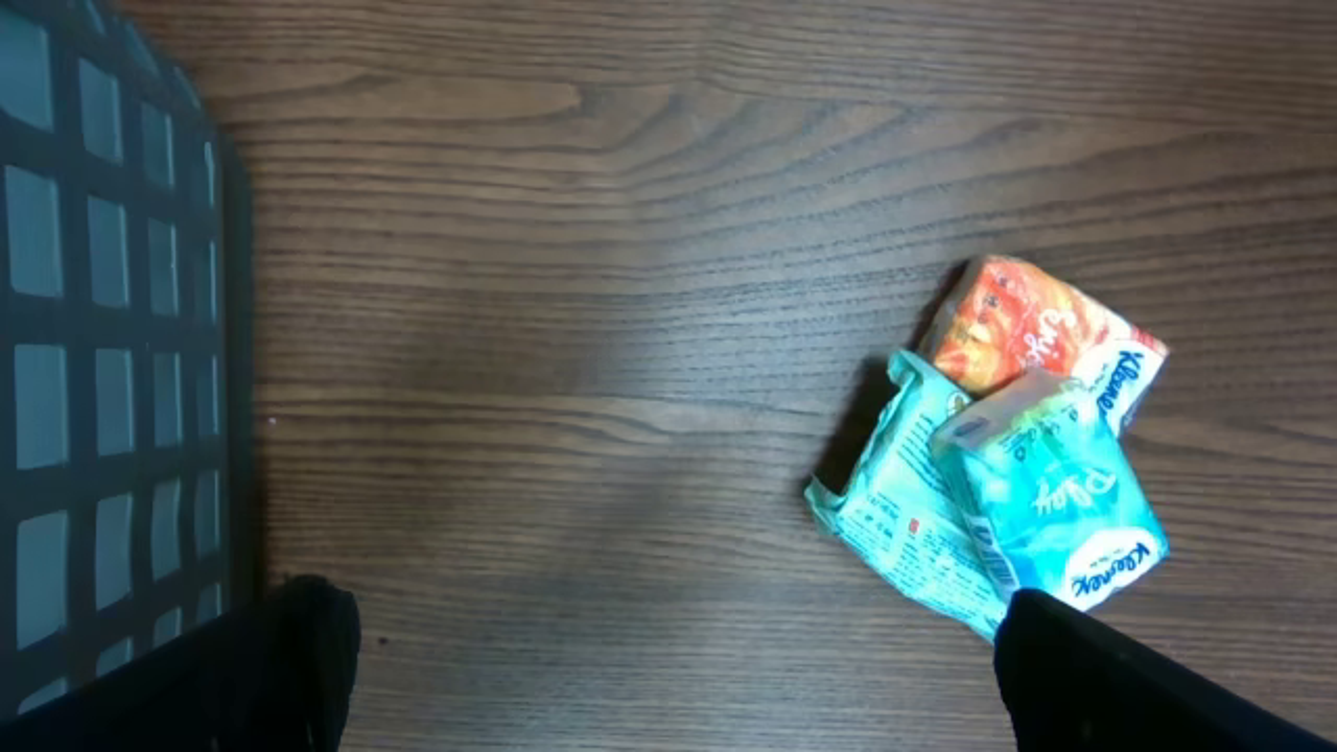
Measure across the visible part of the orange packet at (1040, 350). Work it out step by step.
Real span ≈ 8.0 cm
Opposite edges: (947, 299), (1137, 404)
Apparent span = √((1137 − 947)² + (404 − 299)²) = 217 px
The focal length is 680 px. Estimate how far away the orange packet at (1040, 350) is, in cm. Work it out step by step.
Distance from the camera = focal length × real span / apparent span = 680 × 8.0 / 217 = 25.1 cm
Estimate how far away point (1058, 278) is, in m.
0.276
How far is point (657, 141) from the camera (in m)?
0.268
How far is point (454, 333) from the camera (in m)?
0.265
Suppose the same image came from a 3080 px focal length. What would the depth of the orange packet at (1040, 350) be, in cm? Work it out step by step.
Distance from the camera = focal length × real span / apparent span = 3080 × 8.0 / 217 = 113.5 cm
